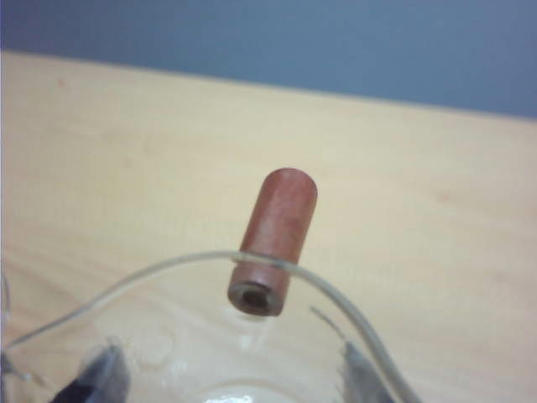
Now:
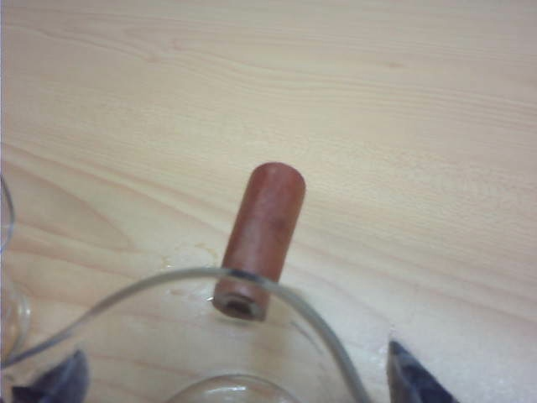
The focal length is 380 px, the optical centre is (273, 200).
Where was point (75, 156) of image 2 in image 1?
[58, 250]
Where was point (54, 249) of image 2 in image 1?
[41, 332]
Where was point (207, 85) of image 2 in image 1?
[171, 186]
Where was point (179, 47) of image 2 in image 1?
[148, 150]
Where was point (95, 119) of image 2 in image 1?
[74, 216]
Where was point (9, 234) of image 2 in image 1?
[1, 319]
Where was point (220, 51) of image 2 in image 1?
[183, 155]
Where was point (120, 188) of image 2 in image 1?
[96, 278]
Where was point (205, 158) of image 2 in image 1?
[168, 251]
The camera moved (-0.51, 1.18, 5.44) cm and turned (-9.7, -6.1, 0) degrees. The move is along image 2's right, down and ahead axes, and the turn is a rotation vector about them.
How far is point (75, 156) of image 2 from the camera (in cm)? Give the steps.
In image 1: (58, 250)
Lens distortion: small
With the camera's turn undone = (58, 250) rotated by (9.7, 6.1, 0) degrees = (110, 184)
Shift in x = 110 - 75 = 35 px
Pixels from centre = 110 - 273 = -163 px
Depth = (focal length * move right - pixels from centre * move ahead) / shift = (380 * (-0.51) - (-163) * 5.44) / 35 = (-193.8 - (-886.72)) / 35 = 692.92 / 35 = 19.8 cm
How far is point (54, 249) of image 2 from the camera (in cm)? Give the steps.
In image 1: (41, 332)
Lens distortion: small
With the camera's turn undone = (41, 332) rotated by (9.7, 6.1, 0) degrees = (101, 258)
Shift in x = 101 - 54 = 47 px
Pixels from centre = 101 - 273 = -172 px
Depth = (focal length * move right - pixels from centre * move ahead) / shift = (380 * (-0.51) - (-172) * 5.44) / 47 = (-193.8 - (-935.68)) / 47 = 741.88 / 47 = 15.8 cm
